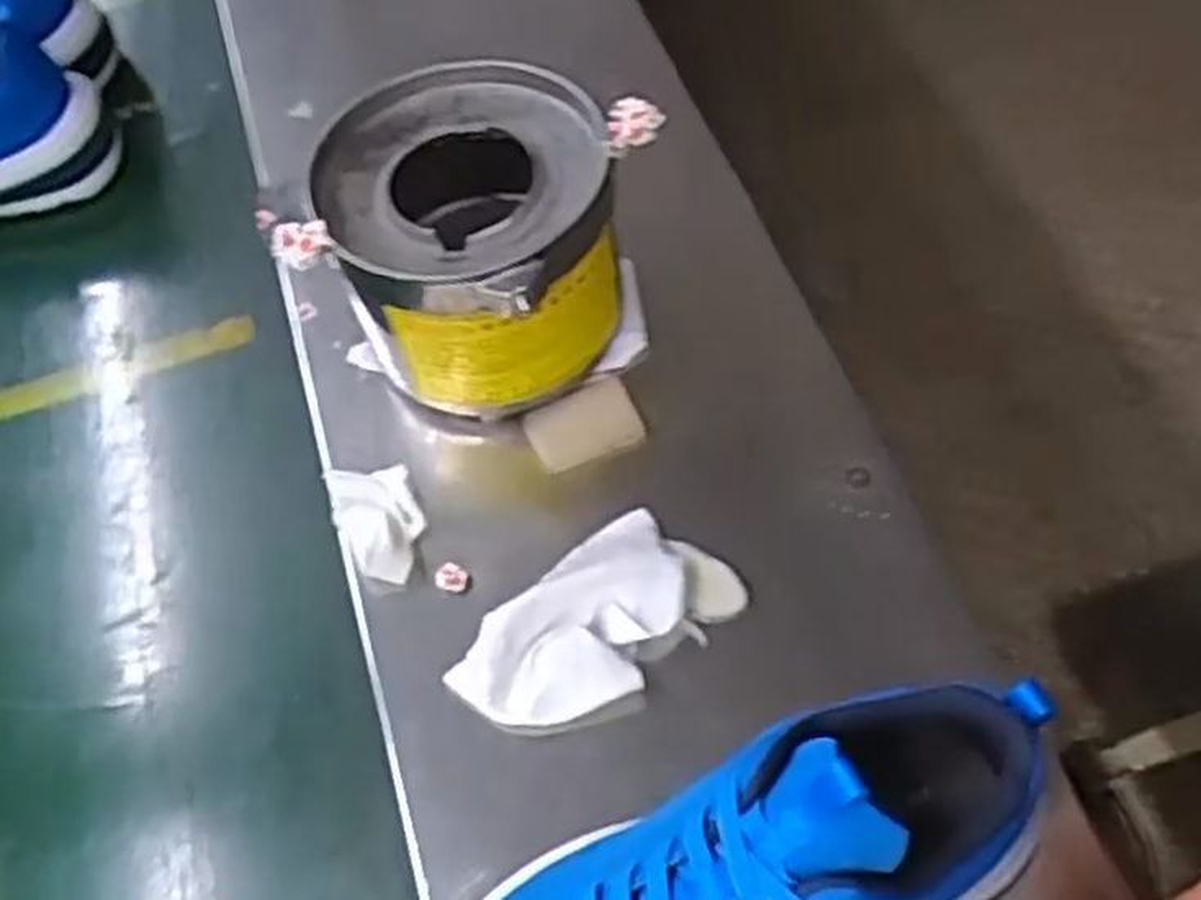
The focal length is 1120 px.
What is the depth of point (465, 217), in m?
0.510
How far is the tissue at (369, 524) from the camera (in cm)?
54.7
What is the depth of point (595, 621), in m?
0.501
